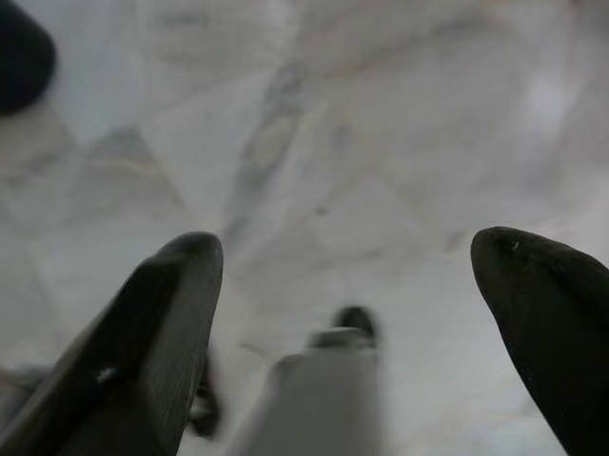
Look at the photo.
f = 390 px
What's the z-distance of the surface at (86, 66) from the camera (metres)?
0.822 metres.
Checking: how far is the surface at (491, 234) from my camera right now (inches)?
3.7 inches.
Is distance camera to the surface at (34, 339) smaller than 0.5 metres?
No.
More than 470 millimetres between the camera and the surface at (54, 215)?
Yes.
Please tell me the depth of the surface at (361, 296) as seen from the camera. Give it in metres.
0.631 metres.
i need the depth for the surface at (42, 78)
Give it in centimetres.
82.0 centimetres.
